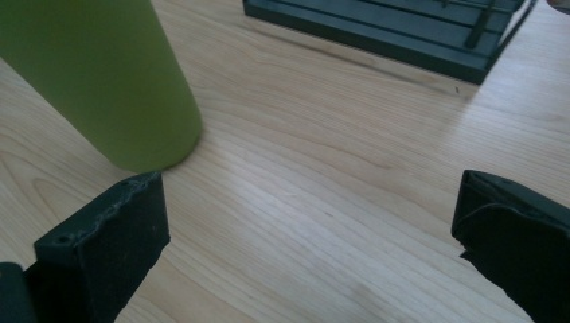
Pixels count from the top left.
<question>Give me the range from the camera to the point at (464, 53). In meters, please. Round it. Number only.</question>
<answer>0.22</answer>
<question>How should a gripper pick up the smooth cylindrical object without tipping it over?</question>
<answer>Grip its sides gently, keeping it upright</answer>
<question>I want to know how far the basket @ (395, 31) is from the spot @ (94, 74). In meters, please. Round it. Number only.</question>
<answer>0.22</answer>
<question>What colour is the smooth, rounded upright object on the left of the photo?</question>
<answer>Green</answer>
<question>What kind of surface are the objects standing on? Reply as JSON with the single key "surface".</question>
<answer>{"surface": "light wood-grain tabletop"}</answer>
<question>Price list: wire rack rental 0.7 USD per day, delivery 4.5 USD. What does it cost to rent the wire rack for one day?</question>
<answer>0.7 USD</answer>
